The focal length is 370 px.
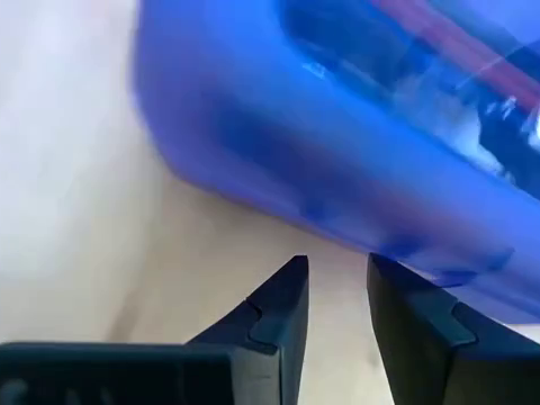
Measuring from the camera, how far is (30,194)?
108 millimetres

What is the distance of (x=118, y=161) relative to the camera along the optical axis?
0.116 metres

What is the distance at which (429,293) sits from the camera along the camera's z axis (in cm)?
7.5

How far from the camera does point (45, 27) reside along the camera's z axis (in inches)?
4.40

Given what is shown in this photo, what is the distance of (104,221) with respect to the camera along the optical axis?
114 mm

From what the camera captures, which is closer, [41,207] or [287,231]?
[41,207]

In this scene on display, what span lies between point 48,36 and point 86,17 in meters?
0.012

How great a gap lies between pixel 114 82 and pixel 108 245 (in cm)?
5.1

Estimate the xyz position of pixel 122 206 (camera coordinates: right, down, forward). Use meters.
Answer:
(-0.046, 0.001, 0.115)

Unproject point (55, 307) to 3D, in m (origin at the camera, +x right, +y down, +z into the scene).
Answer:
(-0.061, 0.030, 0.108)

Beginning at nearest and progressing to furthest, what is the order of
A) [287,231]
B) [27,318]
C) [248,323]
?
[248,323] < [27,318] < [287,231]

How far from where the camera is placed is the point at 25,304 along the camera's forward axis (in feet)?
0.347

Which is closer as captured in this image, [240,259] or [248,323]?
[248,323]

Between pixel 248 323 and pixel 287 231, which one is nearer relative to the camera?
pixel 248 323

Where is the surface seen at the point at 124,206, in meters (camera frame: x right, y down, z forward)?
(-0.045, 0.001, 0.115)

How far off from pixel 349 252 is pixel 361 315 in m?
0.025

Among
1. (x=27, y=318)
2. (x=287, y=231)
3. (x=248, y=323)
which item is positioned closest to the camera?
(x=248, y=323)

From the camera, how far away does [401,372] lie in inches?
2.99

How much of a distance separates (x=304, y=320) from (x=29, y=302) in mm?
78

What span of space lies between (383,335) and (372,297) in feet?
0.035

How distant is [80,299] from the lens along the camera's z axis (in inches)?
4.31

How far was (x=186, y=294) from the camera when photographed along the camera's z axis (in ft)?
0.387
